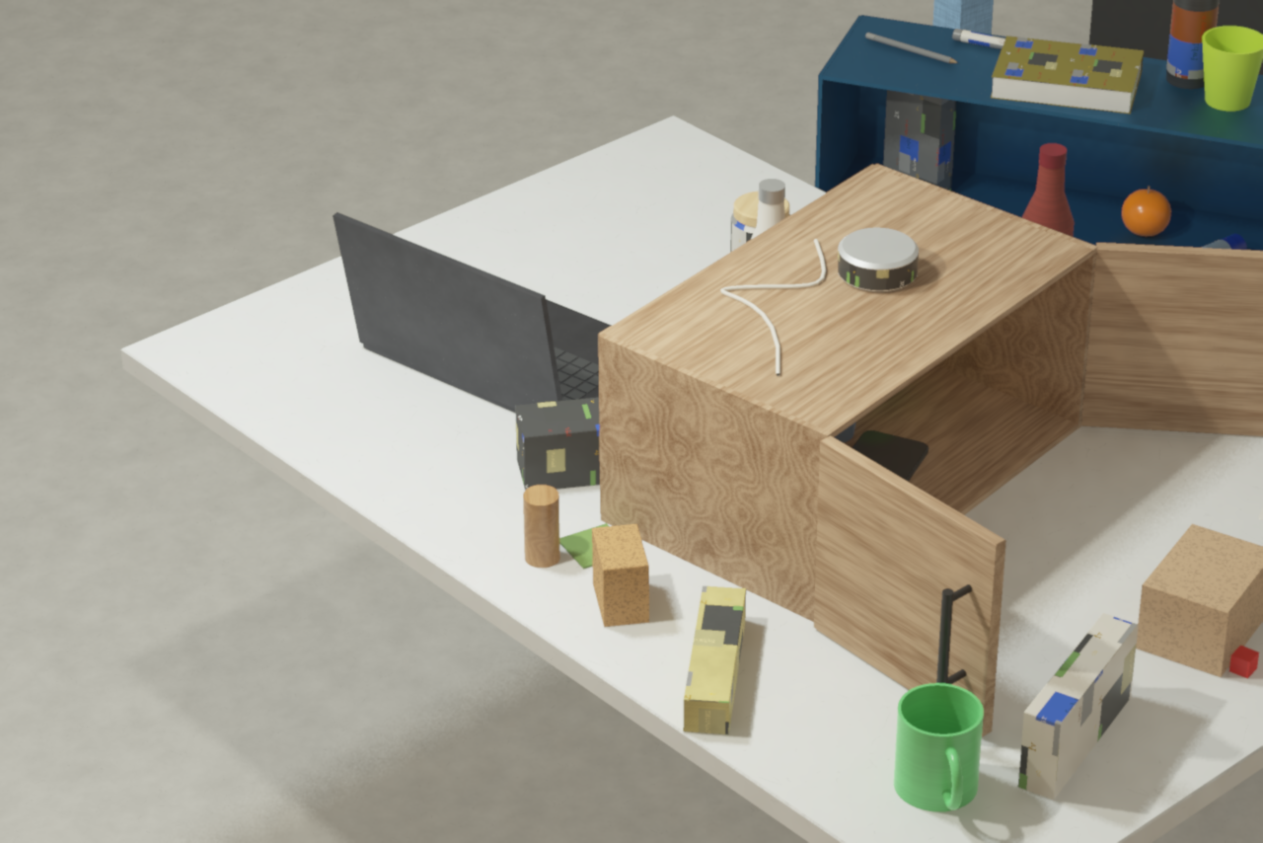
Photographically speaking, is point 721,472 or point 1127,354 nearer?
point 721,472

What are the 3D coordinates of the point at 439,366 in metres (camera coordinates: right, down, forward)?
(-0.218, -0.062, 3.616)

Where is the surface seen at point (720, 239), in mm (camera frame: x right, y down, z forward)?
(110, -224, 3908)

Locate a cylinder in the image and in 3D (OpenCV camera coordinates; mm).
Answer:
(541, 526), at (-94, 109, 3298)

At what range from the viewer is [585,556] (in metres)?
3.34

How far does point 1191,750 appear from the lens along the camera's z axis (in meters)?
3.07

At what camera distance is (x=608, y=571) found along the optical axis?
10.504 feet

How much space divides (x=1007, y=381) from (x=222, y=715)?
4.765ft

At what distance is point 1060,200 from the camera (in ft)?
11.92

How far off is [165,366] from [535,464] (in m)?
0.51

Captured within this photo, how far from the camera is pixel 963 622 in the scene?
304.0cm

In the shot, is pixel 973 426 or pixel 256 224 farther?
pixel 256 224

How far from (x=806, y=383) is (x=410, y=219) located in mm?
2618

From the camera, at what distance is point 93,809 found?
4.35 meters

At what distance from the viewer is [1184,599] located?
10.314 ft

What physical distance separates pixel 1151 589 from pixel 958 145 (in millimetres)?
1442

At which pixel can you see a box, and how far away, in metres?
(1077, 706), 2.990 metres

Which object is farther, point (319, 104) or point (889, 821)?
point (319, 104)

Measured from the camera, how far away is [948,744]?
9.681 ft
